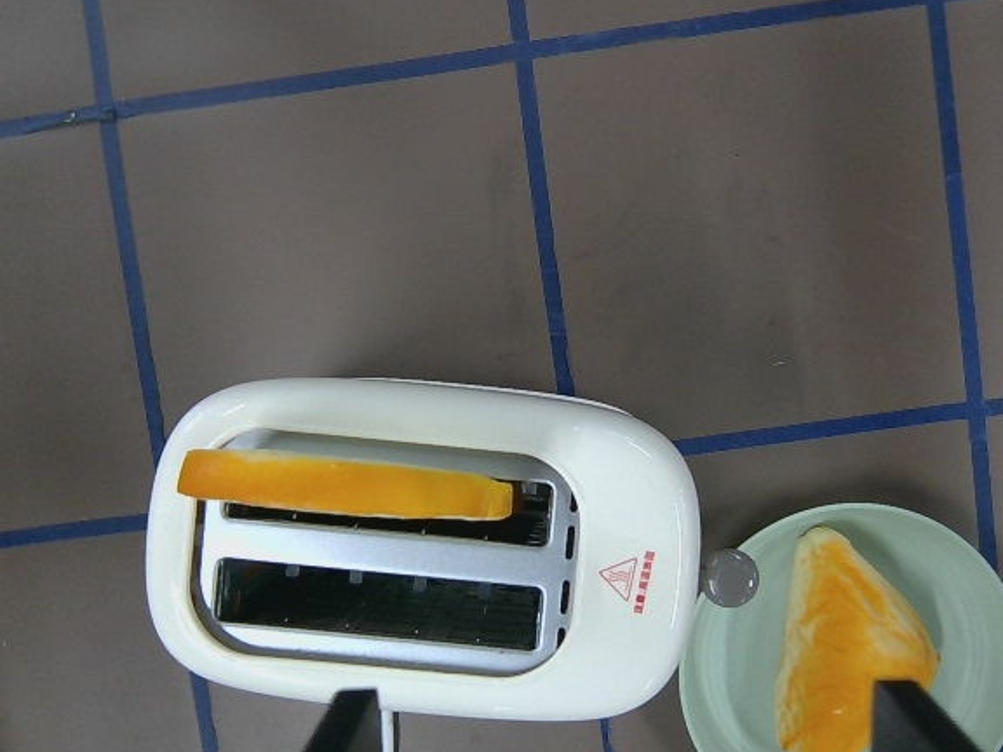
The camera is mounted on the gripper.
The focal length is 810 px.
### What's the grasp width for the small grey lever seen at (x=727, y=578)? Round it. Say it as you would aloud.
two centimetres

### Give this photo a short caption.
White toaster and bread on a taped brown surface

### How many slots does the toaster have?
The toaster has two slots.

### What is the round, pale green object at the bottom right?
A plate

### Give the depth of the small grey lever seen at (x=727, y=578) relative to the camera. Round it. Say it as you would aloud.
thirty-four centimetres

